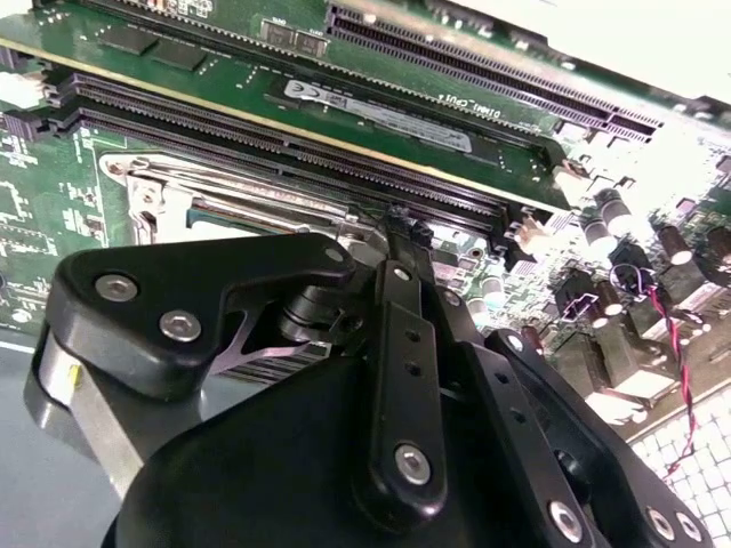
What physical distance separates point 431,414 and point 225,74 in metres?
0.088

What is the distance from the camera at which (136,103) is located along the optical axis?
12.7 centimetres

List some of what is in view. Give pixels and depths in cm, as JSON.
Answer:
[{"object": "cover", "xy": [147, 201], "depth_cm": 15.0}]

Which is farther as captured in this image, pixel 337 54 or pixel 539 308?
pixel 539 308

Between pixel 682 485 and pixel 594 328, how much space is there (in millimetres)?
61

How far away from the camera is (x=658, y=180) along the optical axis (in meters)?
0.137

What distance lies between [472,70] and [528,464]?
3.46 inches

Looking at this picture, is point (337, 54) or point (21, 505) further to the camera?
point (21, 505)

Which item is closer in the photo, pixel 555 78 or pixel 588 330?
pixel 555 78

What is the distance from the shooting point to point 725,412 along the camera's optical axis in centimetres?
14.6

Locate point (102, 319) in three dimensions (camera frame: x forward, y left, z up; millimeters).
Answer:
(66, 38, -7)

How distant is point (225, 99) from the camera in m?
0.098

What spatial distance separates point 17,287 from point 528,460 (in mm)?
219

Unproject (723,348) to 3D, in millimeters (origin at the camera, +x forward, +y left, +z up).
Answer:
(150, -120, -26)

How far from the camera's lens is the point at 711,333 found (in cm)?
15.6

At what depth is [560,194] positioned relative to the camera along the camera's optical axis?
114 millimetres

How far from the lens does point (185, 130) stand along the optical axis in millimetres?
135

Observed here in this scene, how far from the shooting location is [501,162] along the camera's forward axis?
11.5cm
